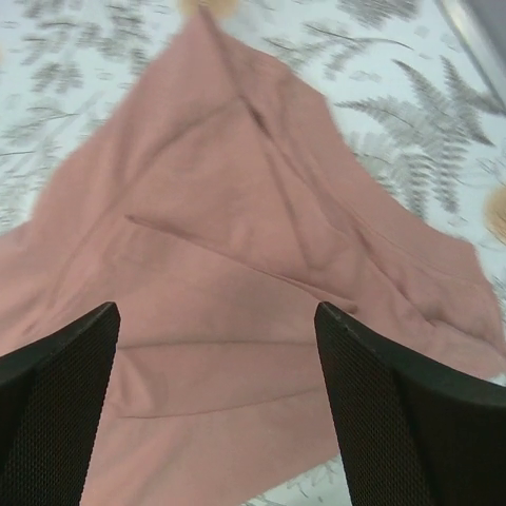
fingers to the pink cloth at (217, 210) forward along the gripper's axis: 12 cm.
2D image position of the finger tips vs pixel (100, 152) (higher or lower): Lower.
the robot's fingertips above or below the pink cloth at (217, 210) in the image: Below.
